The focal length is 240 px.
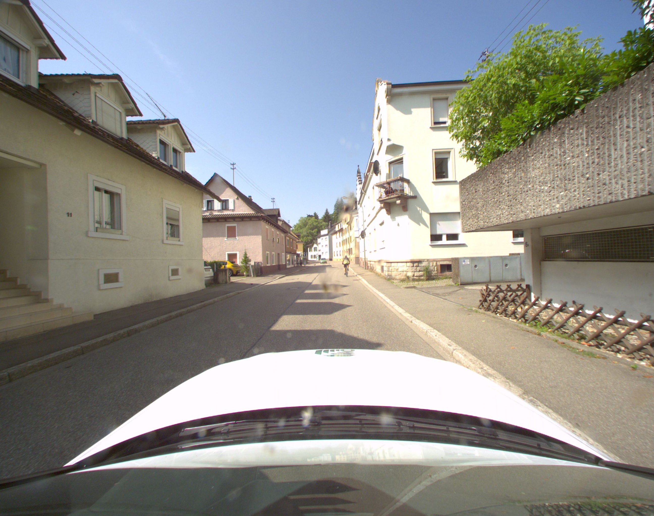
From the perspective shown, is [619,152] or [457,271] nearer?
[619,152]

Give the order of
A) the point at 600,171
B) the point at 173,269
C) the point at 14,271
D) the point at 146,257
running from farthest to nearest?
the point at 173,269, the point at 146,257, the point at 14,271, the point at 600,171

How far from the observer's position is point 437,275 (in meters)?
13.8

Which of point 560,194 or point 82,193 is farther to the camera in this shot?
point 82,193

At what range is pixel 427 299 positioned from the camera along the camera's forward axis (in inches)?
314

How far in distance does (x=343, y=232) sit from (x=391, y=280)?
2207 inches

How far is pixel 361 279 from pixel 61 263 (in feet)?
44.2

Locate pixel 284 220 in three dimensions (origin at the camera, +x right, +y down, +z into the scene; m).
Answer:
(-7.34, -5.51, 37.88)

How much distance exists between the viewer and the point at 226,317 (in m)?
7.00

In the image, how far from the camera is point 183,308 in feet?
27.0

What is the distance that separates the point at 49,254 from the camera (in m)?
6.19

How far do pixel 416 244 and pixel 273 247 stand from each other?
18453 mm

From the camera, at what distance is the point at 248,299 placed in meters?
10.3

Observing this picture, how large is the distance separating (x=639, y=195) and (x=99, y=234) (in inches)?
448

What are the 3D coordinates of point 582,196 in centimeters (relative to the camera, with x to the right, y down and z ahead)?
(334, -79, 326)

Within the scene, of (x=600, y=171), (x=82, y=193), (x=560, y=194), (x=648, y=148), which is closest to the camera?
(x=648, y=148)

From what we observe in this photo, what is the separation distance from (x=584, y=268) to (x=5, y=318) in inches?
476

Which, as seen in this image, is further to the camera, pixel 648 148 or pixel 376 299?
pixel 376 299

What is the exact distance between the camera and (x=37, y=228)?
6174 mm

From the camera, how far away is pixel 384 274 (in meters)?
16.0

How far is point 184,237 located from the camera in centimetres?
1160

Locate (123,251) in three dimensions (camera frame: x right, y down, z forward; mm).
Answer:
(-7006, -184, 8218)

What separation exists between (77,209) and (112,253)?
1.58 metres
